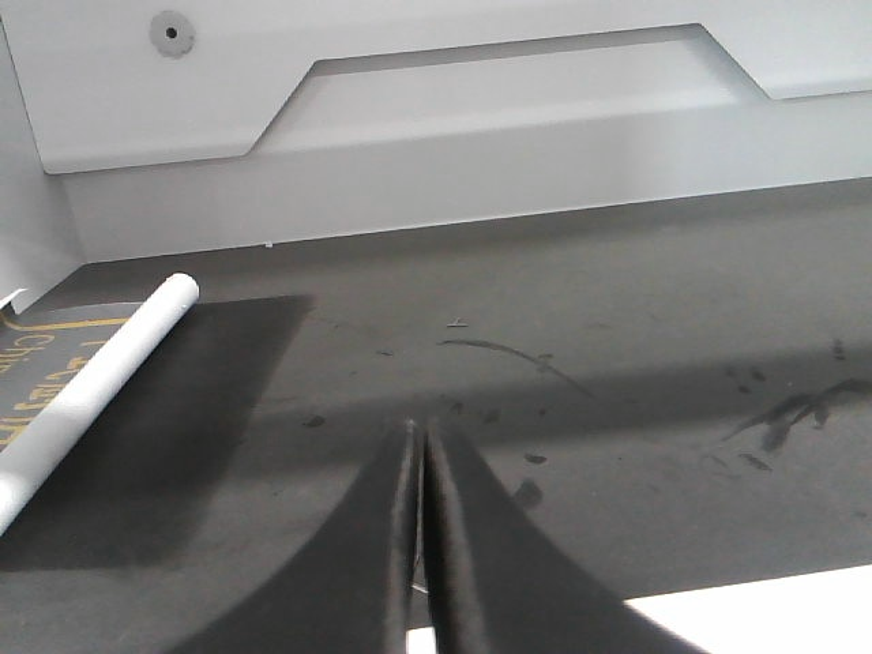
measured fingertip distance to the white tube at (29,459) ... 39cm
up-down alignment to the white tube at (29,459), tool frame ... down by 18cm
